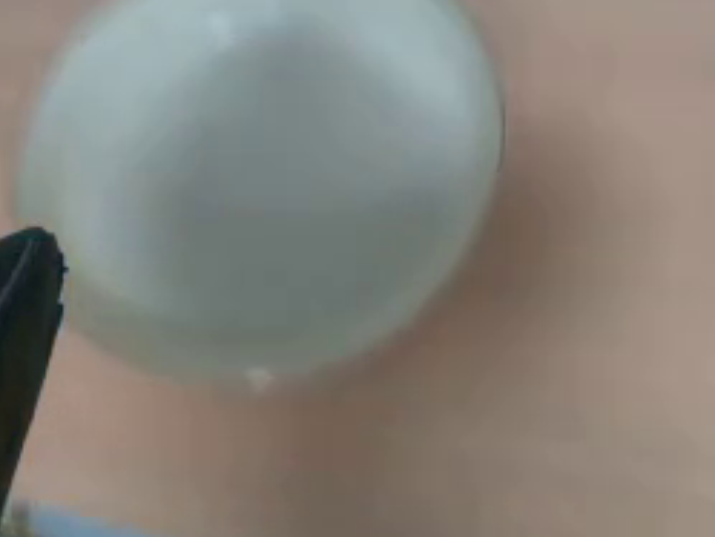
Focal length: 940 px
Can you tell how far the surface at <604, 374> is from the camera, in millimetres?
248 millimetres
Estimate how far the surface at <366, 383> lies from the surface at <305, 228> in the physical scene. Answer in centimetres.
5.2 centimetres
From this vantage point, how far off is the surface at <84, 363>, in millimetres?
267 millimetres
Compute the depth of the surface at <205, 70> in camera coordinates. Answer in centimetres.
30.8 centimetres
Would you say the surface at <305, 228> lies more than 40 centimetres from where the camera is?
no
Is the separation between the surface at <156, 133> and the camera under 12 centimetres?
no
